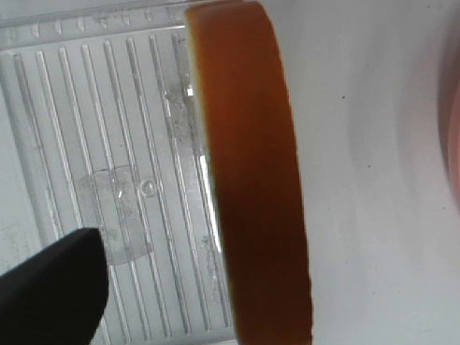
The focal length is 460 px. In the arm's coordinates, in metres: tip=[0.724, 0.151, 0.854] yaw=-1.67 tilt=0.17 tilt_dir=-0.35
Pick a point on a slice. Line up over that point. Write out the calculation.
Slice: at (259, 213)
Going straight down, the gripper lands at: (289, 257)
Gap right in the picture ≈ -0.009 m
Gap up in the picture ≈ 0.016 m
Picture right, in the arm's axes = (cos(yaw), sin(yaw)) = (cos(-1.67), sin(-1.67)) = (-0.099, -0.995)
Picture up, in the arm's axes = (-sin(yaw), cos(yaw)) = (0.995, -0.099)
Move = gap right × picture right + gap up × picture up = -0.009 × (-0.099, -0.995) + 0.016 × (0.995, -0.099) = (0.017, 0.007) m
Target = tip + move = (0.724, 0.151) + (0.017, 0.007) = (0.741, 0.158) m
Distance to move = √(0.017² + 0.007²) = 0.018 m
Lined up before moving (within 0.02 m)? 0.018 < 0.02, so yes
